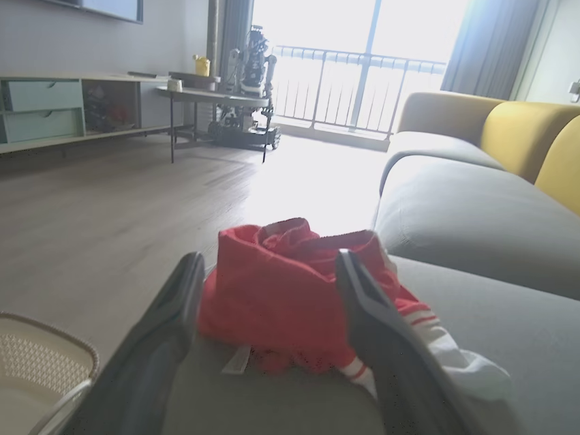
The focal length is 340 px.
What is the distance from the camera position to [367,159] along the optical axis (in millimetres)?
2911

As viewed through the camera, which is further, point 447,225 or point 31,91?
point 31,91

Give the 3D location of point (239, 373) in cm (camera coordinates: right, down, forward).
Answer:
(-4.4, 13.6, 29.3)

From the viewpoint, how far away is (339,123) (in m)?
3.573

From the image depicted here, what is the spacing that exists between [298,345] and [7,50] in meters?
2.304

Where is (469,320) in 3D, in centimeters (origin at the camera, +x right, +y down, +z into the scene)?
(20.7, 11.9, 40.0)

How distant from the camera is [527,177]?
1.554 meters

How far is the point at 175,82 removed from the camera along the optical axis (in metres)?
2.076

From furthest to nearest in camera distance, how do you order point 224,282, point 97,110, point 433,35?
point 433,35 > point 97,110 > point 224,282

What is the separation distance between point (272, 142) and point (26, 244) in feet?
6.739

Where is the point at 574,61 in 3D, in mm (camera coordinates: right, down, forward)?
(1624, -894, 1919)

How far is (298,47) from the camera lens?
11.191ft

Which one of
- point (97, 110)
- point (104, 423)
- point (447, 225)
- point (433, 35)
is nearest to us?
point (104, 423)

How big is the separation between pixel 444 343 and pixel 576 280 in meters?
0.526

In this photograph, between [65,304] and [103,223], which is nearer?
[65,304]

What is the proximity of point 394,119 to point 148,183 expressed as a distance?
8.410ft

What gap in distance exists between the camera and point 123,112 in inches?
87.06

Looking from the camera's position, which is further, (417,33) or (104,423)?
(417,33)

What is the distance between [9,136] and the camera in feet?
4.927

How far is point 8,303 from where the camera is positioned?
0.844 m

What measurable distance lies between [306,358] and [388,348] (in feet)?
0.779

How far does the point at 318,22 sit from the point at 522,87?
6.234 feet

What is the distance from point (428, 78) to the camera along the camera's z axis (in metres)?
3.192
